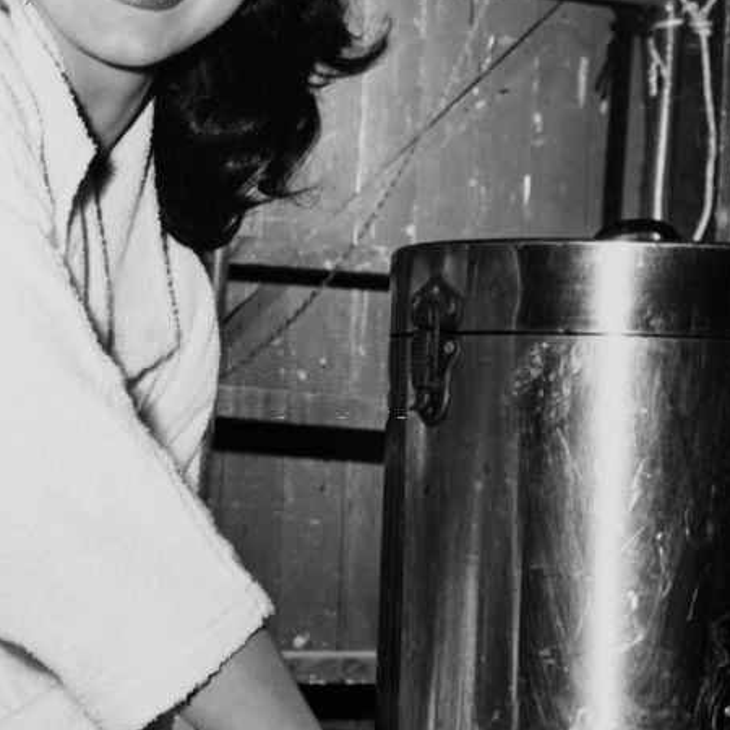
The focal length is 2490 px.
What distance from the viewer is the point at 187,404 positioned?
87.4 inches

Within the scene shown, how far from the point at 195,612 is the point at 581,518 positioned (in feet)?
1.85

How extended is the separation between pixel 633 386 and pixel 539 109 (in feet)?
9.43

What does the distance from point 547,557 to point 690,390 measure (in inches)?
7.3

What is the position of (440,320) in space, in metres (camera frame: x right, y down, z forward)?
(0.07, -0.04, 2.20)

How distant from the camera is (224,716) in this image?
1.66m

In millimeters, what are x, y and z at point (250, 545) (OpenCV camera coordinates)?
(-221, 349, 4799)

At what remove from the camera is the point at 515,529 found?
2135 millimetres

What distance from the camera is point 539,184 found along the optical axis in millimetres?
4927

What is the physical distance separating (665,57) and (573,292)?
268 centimetres

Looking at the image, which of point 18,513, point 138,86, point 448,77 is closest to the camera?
point 18,513

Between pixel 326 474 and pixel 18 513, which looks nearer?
pixel 18 513

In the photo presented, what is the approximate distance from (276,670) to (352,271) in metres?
3.04

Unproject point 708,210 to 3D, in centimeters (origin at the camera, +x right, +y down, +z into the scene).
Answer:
(65, -29, 474)

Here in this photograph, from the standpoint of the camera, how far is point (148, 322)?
215 centimetres

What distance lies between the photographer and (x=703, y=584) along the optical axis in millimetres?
2104

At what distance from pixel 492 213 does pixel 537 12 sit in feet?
1.33

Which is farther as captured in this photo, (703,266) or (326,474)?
(326,474)

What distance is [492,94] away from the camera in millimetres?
4873

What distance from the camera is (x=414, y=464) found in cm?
224

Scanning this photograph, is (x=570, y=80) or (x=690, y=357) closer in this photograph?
(x=690, y=357)

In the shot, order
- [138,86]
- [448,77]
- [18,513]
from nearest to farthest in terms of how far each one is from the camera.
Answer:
[18,513] → [138,86] → [448,77]

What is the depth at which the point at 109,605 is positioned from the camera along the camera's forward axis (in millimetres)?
1610
